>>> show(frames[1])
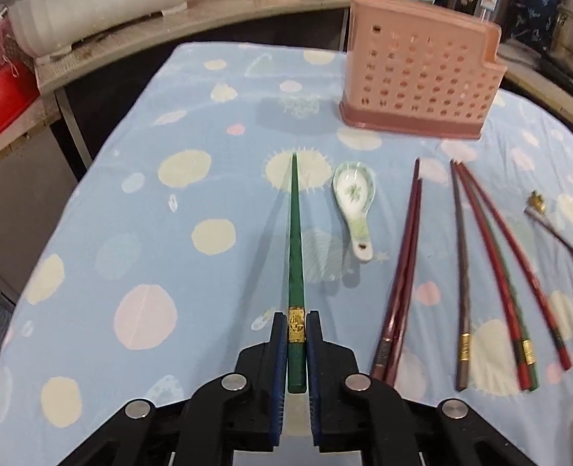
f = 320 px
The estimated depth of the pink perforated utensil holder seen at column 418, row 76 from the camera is 0.28 metres.
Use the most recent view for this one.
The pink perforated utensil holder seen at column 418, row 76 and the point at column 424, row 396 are 0.29 metres apart.
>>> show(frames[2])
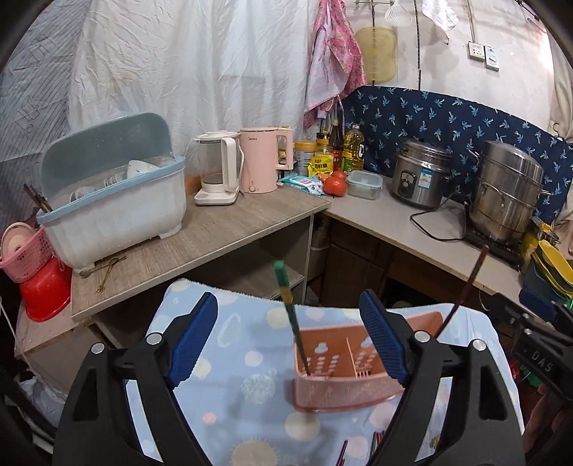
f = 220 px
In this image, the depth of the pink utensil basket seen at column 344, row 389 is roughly 0.18 metres.
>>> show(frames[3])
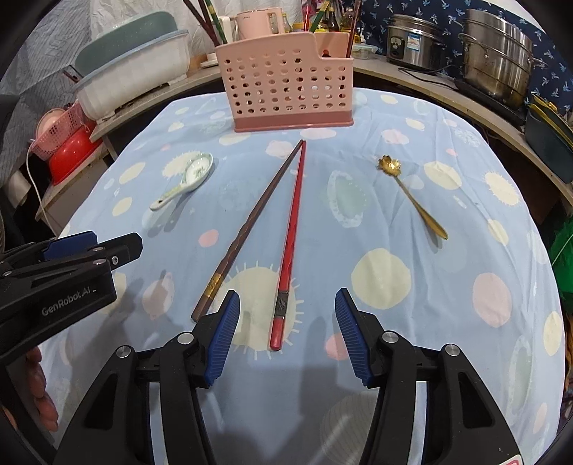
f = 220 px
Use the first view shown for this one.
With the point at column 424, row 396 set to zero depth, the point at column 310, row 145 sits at 0.15 metres.
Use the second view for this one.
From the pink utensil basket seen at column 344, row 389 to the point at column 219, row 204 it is 0.62 metres.
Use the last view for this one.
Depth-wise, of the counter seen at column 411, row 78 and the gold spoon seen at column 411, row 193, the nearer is the gold spoon.
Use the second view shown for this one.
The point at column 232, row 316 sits 0.37 metres from the camera.
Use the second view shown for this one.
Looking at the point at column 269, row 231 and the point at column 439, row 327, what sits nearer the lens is the point at column 439, row 327.
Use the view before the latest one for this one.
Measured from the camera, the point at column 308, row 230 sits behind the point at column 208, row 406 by 0.57 metres.
